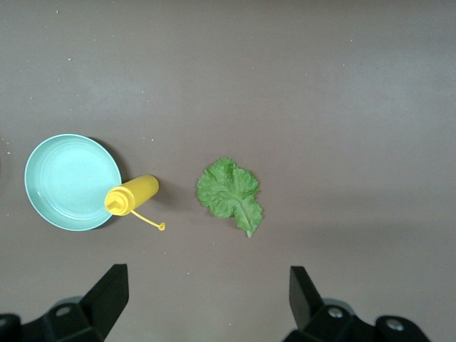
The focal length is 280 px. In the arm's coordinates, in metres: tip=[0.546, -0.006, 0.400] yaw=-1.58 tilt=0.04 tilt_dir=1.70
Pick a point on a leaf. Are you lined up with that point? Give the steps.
Leaf: at (226, 188)
Where the gripper would land: (230, 178)
Offset right in the picture ≈ -0.007 m
Offset up in the picture ≈ -0.020 m
Picture right, in the arm's axes = (cos(yaw), sin(yaw)) = (cos(-1.58), sin(-1.58)) = (-0.009, -1.000)
Picture up, in the arm's axes = (-sin(yaw), cos(yaw)) = (1.000, -0.009)
Move = offset right × picture right + offset up × picture up = -0.007 × (-0.009, -1.000) + (-0.020) × (1.000, -0.009) = (-0.020, 0.007) m
Goal = tip + move = (0.546, -0.006) + (-0.020, 0.007) = (0.526, 0.001) m
Distance to move = √((-0.020)² + 0.007²) = 0.021 m
Lined up (within 0.02 m)? 0.021 ≥ 0.02, so no
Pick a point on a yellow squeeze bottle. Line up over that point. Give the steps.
Yellow squeeze bottle: at (125, 197)
Where the gripper would land: (230, 178)
Offset right in the picture ≈ -0.154 m
Offset up in the picture ≈ -0.008 m
Picture right, in the arm's axes = (cos(yaw), sin(yaw)) = (cos(-1.58), sin(-1.58)) = (-0.009, -1.000)
Picture up, in the arm's axes = (-sin(yaw), cos(yaw)) = (1.000, -0.009)
Move = offset right × picture right + offset up × picture up = -0.154 × (-0.009, -1.000) + (-0.008) × (1.000, -0.009) = (-0.007, 0.154) m
Goal = tip + move = (0.546, -0.006) + (-0.007, 0.154) = (0.539, 0.148) m
Distance to move = √((-0.007)² + 0.154²) = 0.154 m
Lined up already (within 0.02 m)? 0.154 ≥ 0.02, so no
